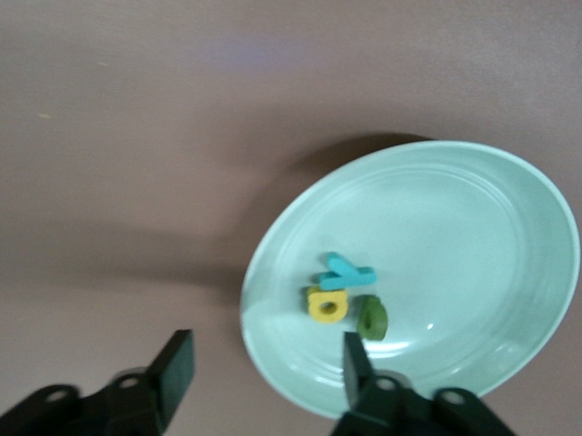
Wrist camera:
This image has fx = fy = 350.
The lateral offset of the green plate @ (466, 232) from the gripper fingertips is 11.6 centimeters to the right.
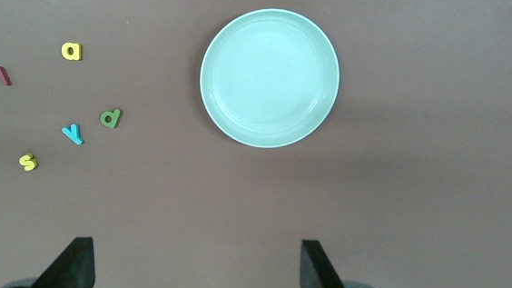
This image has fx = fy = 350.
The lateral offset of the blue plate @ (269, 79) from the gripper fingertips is 8.1 centimeters to the right.
